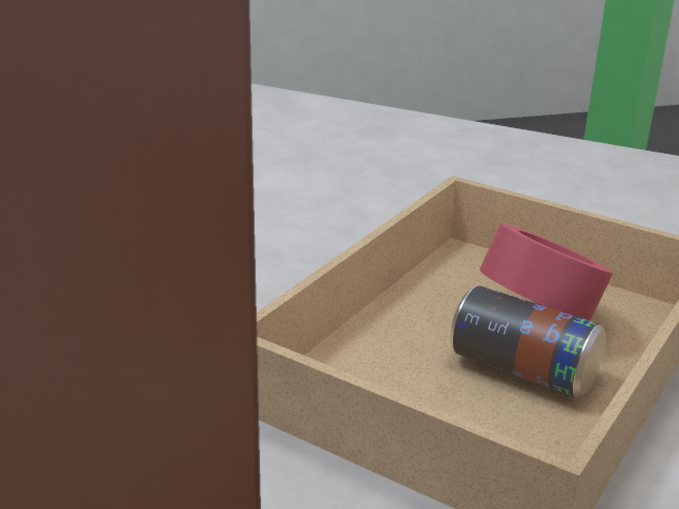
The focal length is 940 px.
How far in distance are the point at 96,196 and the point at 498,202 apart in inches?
30.88

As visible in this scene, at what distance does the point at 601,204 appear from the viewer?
1.18 metres

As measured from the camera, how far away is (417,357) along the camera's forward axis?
2.836ft

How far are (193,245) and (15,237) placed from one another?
55 mm

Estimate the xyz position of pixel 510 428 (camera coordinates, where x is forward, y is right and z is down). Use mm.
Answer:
(776, 142, 145)

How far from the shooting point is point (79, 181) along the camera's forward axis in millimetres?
282

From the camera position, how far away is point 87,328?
12.02 inches

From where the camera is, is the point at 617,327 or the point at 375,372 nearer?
the point at 375,372

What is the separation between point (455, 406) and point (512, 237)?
16.2 cm

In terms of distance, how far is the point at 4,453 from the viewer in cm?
31.7

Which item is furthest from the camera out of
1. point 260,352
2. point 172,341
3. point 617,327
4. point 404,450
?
point 617,327

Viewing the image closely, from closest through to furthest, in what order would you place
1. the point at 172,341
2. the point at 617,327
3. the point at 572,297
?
the point at 172,341, the point at 572,297, the point at 617,327

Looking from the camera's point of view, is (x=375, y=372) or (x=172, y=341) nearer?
(x=172, y=341)

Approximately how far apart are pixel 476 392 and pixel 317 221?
0.37 meters

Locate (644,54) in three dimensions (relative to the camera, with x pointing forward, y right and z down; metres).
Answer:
(2.525, 0.823, -0.539)

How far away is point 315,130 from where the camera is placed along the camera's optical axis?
1.39m

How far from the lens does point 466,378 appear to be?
83.8 cm

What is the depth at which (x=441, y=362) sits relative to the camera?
859 millimetres

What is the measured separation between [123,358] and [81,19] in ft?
0.38

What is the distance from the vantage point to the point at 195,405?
33.4cm

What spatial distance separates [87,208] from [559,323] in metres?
0.58

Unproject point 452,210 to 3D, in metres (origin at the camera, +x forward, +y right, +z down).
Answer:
(1.063, 0.128, -0.050)
